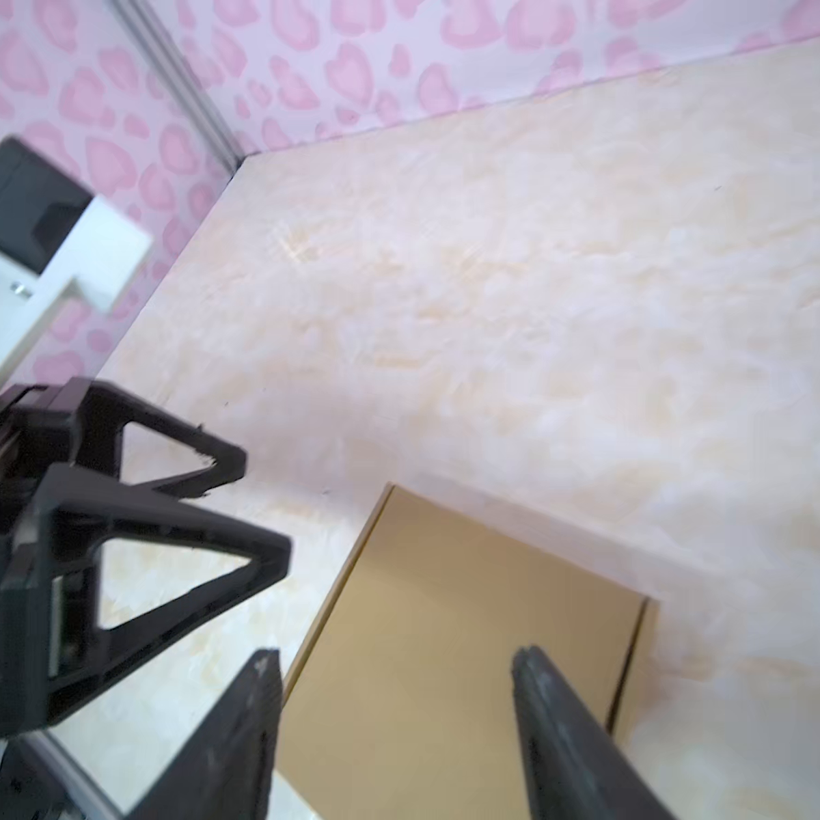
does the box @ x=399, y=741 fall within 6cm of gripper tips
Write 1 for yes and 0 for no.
0

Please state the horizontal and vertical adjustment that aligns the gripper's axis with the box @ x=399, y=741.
right 0.2cm, down 14.1cm

